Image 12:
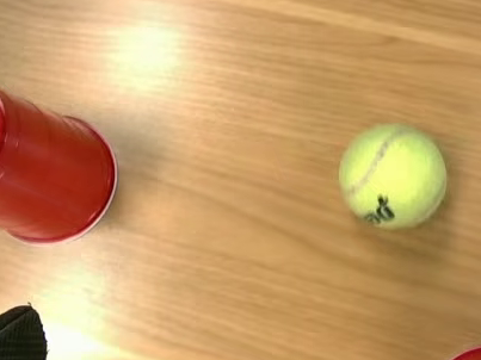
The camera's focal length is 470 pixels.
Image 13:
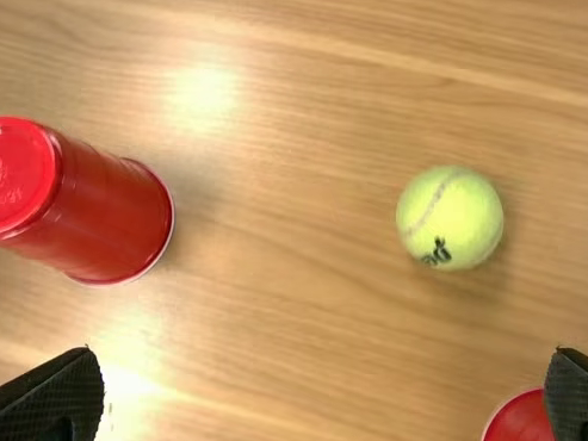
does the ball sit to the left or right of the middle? right
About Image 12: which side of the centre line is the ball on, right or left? right
